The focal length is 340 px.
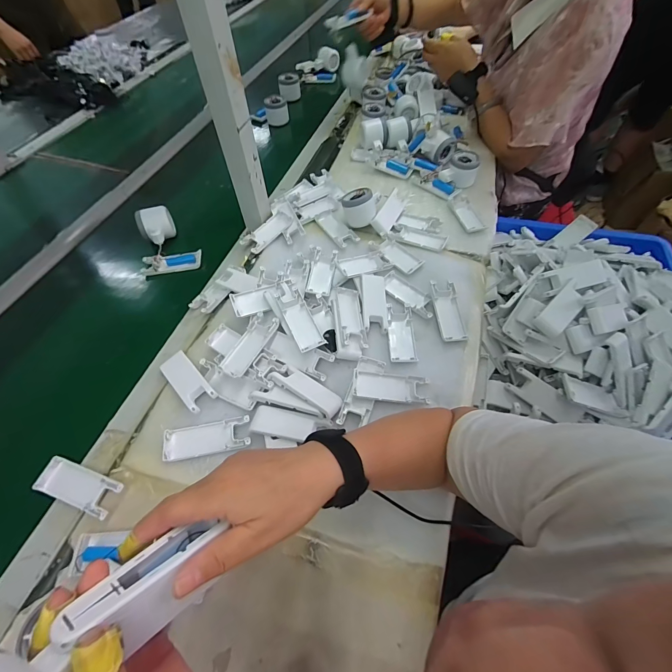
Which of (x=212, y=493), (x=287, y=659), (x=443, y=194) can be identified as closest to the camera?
(x=212, y=493)

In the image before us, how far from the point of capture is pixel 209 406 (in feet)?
1.494

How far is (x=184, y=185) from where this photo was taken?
29.55 inches

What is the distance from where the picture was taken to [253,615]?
0.338 metres

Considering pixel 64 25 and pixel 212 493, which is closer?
pixel 212 493

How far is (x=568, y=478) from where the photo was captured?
20.8cm

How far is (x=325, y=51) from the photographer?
97.1 cm

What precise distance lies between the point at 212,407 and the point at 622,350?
1.847ft

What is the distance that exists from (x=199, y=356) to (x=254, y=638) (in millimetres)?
334

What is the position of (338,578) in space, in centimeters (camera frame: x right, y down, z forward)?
(0.3, 25.7, 35.9)

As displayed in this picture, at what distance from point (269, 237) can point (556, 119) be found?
587mm

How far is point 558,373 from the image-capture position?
19.00 inches

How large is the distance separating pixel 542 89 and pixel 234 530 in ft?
2.776

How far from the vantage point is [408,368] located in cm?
47.7

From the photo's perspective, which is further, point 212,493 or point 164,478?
point 164,478

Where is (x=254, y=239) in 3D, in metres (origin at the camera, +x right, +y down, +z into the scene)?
(-0.149, -0.176, 0.617)

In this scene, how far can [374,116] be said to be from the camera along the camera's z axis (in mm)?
774

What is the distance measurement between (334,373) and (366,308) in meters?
0.116

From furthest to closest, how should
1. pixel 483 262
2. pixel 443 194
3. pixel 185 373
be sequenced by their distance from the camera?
pixel 443 194 > pixel 483 262 > pixel 185 373

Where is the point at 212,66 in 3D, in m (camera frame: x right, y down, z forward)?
(-0.158, -0.344, 0.431)

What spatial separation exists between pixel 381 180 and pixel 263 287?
0.383m

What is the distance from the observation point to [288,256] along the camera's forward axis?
61.6cm

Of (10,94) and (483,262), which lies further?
(10,94)
